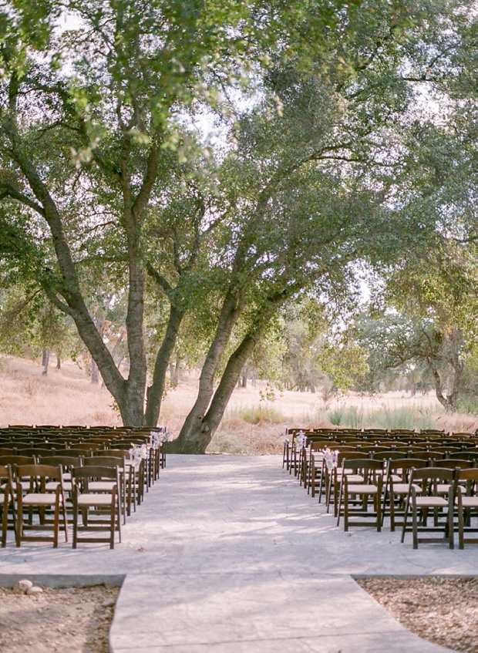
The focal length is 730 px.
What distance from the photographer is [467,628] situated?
5238mm

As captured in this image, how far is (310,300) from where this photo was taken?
19062mm

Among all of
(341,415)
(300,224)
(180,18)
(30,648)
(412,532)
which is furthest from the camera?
(341,415)

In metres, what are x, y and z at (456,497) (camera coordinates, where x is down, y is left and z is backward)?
(2.31, -2.93, -9.92)

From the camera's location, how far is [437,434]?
14.6 metres

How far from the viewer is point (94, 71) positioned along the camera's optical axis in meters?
11.3

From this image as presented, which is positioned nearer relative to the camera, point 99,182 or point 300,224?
point 300,224

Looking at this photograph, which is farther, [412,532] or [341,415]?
[341,415]

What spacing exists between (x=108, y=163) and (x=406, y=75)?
7.96 m

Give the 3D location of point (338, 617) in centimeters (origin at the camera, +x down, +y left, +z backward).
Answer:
(208, -71, -525)

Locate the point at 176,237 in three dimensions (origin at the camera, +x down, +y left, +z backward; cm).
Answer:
(-249, 175, -2064)

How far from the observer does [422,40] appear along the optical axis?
18.0m

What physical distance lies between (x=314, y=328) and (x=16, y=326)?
27.7 ft

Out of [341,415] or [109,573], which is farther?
[341,415]

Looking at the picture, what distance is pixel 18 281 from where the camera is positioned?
2019 cm

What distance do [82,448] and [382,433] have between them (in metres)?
6.80

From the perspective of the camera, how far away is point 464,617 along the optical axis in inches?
216

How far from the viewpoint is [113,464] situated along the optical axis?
8664 mm

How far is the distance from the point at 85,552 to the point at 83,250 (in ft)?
48.2

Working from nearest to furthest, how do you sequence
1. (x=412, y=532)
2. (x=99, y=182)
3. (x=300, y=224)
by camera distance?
(x=412, y=532) → (x=300, y=224) → (x=99, y=182)

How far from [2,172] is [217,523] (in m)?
13.6

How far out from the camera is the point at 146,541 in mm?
7891

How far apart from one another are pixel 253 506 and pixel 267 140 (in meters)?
9.67
